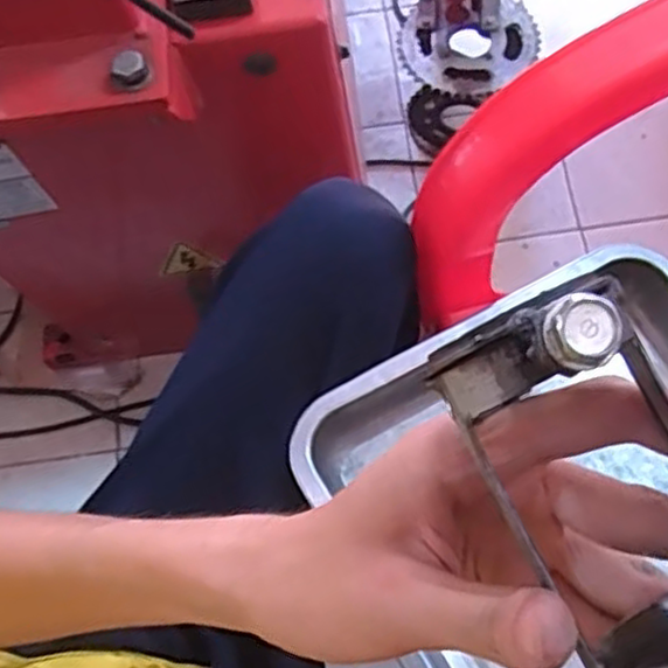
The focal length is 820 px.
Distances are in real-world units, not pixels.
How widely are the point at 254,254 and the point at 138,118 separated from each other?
4.60 inches

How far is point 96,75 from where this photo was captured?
52.9cm

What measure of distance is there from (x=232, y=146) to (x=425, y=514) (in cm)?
49.3

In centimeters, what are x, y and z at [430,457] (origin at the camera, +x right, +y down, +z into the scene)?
(2.5, 3.2, 20.8)

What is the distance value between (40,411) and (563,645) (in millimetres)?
955

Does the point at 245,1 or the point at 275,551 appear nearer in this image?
the point at 275,551

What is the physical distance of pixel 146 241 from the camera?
78.7cm

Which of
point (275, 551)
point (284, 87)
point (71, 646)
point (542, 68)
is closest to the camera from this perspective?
point (275, 551)

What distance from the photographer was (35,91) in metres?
0.533

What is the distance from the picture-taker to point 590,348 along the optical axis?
14.6 cm

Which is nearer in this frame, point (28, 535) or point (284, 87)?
point (28, 535)

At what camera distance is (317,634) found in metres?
0.222

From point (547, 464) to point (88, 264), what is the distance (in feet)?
2.265

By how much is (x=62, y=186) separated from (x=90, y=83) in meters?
0.166

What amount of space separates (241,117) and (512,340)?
1.591 ft

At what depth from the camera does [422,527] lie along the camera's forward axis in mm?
211

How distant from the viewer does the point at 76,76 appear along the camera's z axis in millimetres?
532

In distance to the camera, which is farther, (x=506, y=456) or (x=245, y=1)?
(x=245, y=1)

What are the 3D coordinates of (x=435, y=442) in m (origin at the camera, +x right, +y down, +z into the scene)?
(0.026, 0.028, 0.209)

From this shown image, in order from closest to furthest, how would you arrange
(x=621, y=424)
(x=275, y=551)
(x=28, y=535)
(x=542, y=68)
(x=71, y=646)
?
(x=621, y=424)
(x=275, y=551)
(x=28, y=535)
(x=542, y=68)
(x=71, y=646)

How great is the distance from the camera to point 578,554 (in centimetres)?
21.9

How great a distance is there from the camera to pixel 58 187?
678mm

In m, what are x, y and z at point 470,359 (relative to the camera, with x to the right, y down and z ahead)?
(0.030, 0.005, 0.176)
